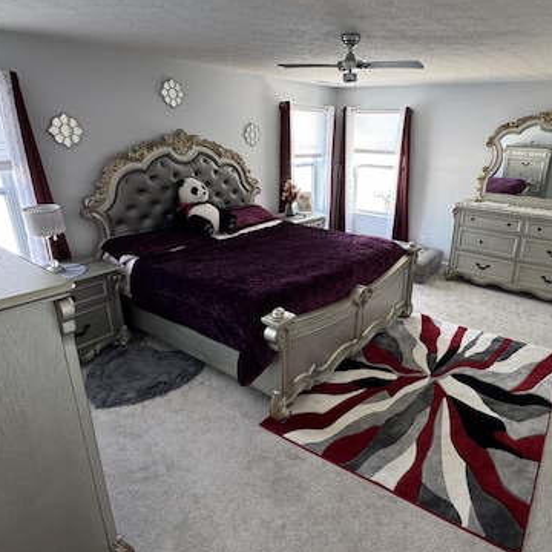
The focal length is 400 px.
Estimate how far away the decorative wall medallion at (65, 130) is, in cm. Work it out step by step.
Opposite edges: (54, 115), (75, 145)
Actual size: about 28.8 cm
Apparent size = sqrt((75 - 54)^2 + (145 - 115)^2) = 37 px
Distance from the camera = focal length * actual size / apparent size = 400 * 28.8 / 37 = 311.4 cm
